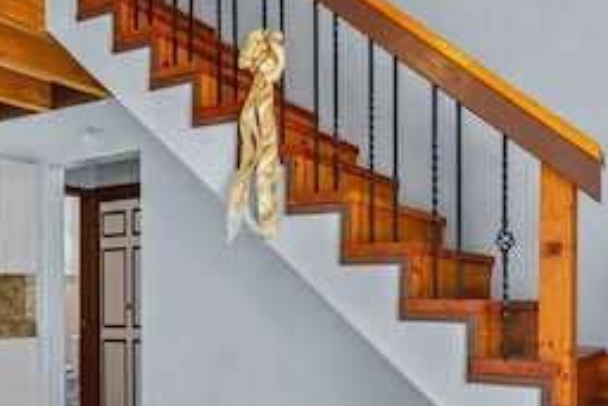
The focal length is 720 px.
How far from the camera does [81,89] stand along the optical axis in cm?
469

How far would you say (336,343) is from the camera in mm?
3619

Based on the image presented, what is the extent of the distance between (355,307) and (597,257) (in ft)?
4.05

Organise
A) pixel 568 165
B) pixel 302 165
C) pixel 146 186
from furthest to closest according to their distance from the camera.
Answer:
pixel 146 186
pixel 302 165
pixel 568 165

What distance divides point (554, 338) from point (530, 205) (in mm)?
1217

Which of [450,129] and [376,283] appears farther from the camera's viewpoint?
[450,129]

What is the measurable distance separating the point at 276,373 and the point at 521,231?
1.46 m

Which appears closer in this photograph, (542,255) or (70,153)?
(542,255)

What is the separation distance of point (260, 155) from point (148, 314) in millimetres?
1991

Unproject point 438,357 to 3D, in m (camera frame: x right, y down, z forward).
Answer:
(0.43, 0.50, 2.27)

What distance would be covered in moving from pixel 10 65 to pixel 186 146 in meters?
1.65

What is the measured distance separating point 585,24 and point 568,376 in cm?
177

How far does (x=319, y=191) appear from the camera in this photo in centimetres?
275

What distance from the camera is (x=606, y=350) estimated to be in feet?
9.73

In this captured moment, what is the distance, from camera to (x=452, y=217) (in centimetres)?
348

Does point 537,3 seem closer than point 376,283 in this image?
No

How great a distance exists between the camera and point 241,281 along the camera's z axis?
3955 mm

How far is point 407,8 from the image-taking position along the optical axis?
3.74 m

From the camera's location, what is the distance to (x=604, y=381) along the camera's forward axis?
291 cm

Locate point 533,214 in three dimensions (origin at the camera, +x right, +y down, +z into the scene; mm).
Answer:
(1005, 66, 3220)

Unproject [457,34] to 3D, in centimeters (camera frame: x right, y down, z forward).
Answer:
(72, -77, 357)

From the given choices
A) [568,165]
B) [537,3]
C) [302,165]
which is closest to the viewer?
[568,165]

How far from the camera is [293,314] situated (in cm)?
377
